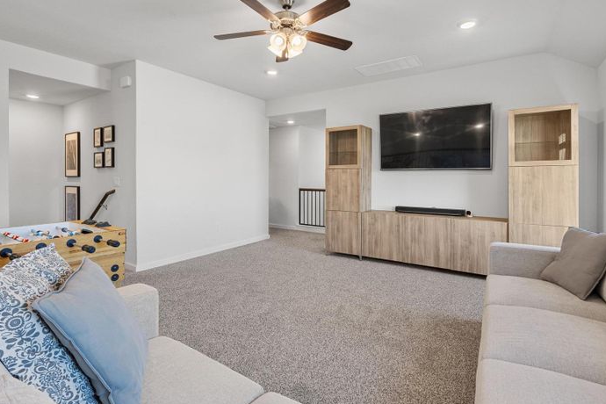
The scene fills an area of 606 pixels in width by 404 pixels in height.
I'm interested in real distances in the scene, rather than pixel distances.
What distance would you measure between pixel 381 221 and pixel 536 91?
2372mm

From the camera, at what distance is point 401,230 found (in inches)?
163

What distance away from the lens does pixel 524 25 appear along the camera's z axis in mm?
2807

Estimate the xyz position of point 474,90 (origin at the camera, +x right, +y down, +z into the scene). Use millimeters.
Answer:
(2177, -1427, 3887)

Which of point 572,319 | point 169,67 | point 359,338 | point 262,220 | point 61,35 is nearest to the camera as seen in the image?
point 572,319

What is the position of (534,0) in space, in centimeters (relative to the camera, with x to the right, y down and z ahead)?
(183, -160, 237)

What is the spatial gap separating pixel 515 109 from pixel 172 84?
4292 millimetres

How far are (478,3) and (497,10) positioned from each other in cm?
25

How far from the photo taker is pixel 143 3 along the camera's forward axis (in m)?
2.52

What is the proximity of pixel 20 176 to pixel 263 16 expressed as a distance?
5244 millimetres

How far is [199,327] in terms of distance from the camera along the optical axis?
2.52 metres

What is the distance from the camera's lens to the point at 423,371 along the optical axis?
6.38 ft

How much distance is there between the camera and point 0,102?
3.35 meters

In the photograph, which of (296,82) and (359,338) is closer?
(359,338)

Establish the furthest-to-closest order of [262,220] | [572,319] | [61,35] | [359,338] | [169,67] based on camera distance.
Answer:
[262,220]
[169,67]
[61,35]
[359,338]
[572,319]

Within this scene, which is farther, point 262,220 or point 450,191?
point 262,220

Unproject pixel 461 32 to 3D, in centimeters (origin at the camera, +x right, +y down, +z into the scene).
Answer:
(156, -166, 297)

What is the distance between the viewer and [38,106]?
5.11 meters

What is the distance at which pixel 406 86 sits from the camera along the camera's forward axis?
4.38 m

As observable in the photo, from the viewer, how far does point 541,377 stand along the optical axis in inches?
45.1

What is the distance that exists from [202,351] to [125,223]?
2.58m

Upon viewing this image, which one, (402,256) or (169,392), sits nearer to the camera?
(169,392)

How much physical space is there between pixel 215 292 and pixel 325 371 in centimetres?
162
